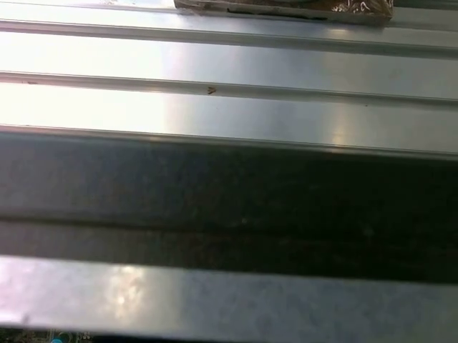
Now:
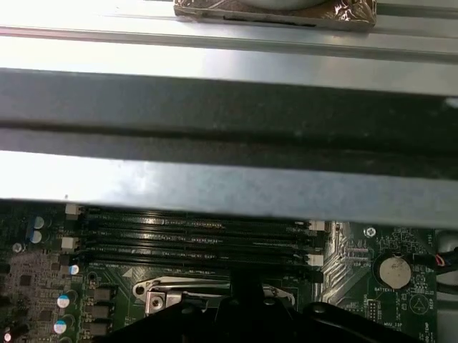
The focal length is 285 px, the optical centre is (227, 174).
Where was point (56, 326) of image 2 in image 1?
out of view
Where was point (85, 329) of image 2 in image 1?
out of view
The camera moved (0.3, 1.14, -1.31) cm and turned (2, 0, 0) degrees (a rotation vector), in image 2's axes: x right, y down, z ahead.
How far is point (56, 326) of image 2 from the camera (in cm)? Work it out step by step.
In image 1: out of view, so can't triangulate
Depth: about 16.9 cm
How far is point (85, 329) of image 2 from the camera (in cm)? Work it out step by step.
In image 1: out of view, so can't triangulate
Depth: about 17.7 cm
